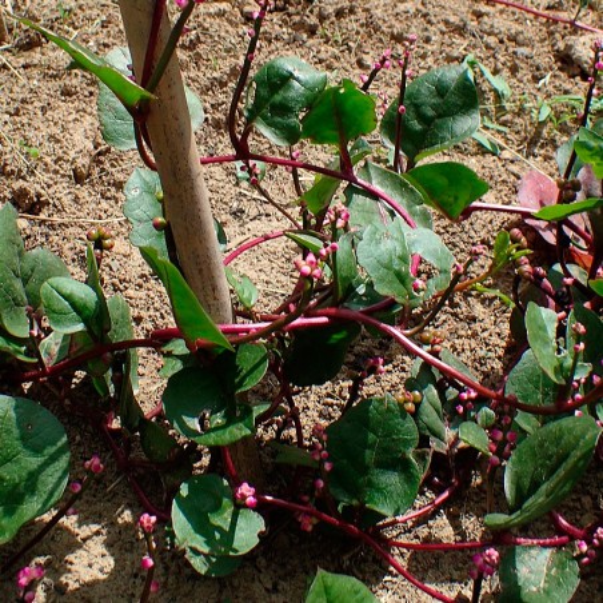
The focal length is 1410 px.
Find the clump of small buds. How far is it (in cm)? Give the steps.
Position in the image: (320, 447)
Edges: (316, 423), (327, 472)
Span in pixels = sqrt((327 - 316)^2 + (472 - 423)^2) = 50 px
Physical span ≈ 2.8 cm
Distance from the camera = focal length * physical span / span in pixels = 1410 * 2.8 / 50 = 79.0 cm
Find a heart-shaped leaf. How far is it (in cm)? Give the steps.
Position in the image: (375, 456)
Edges: (370, 399), (380, 514)
Span in pixels = sqrt((380 - 370)^2 + (514 - 399)^2) = 115 px
Physical span ≈ 6.5 cm
Distance from the camera = focal length * physical span / span in pixels = 1410 * 6.5 / 115 = 79.7 cm
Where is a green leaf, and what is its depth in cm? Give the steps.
Position in the image: (128, 363)
Edges: (118, 295), (134, 431)
Span in pixels = sqrt((134 - 118)^2 + (431 - 295)^2) = 137 px
Physical span ≈ 8.1 cm
Distance from the camera = focal length * physical span / span in pixels = 1410 * 8.1 / 137 = 83.4 cm
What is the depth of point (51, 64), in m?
1.072
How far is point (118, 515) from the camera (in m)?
0.849
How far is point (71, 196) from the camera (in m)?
1.004
